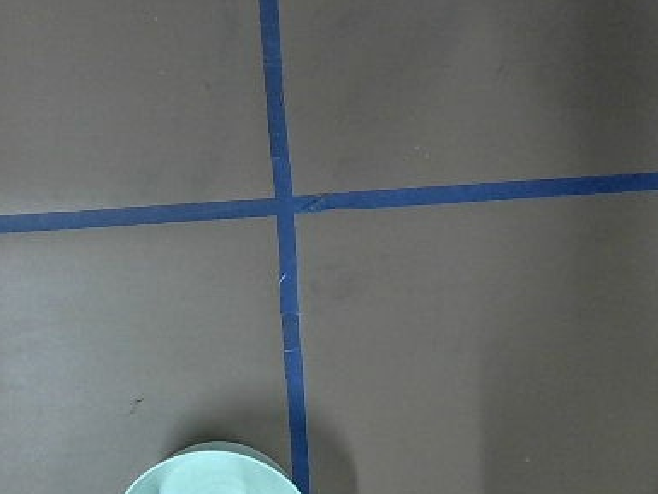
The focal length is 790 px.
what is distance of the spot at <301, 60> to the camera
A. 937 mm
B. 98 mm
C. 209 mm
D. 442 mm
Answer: D.
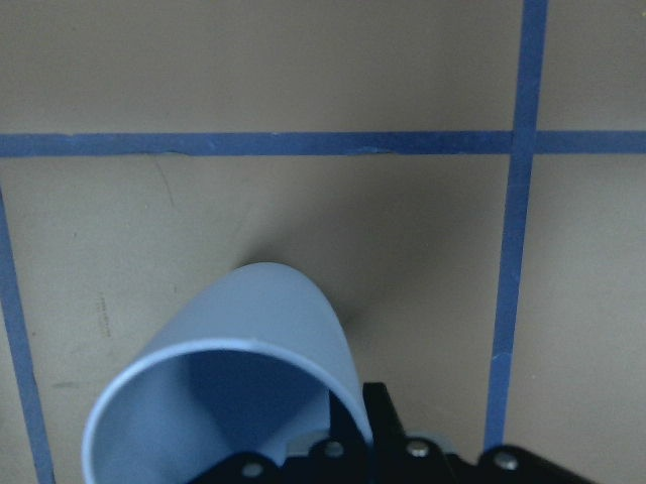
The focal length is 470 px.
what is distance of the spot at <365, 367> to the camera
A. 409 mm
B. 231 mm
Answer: B.
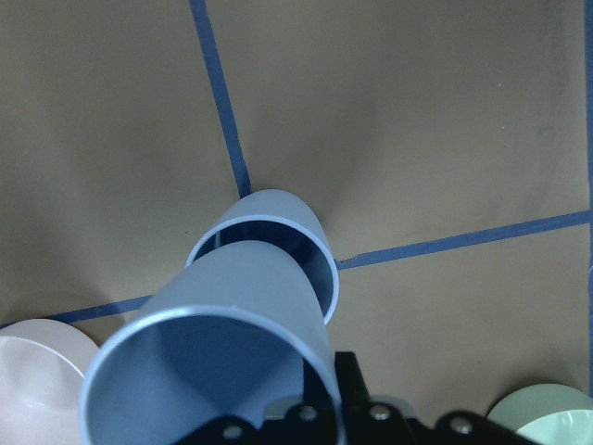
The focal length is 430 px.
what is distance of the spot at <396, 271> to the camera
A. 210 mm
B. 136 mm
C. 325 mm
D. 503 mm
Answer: C.
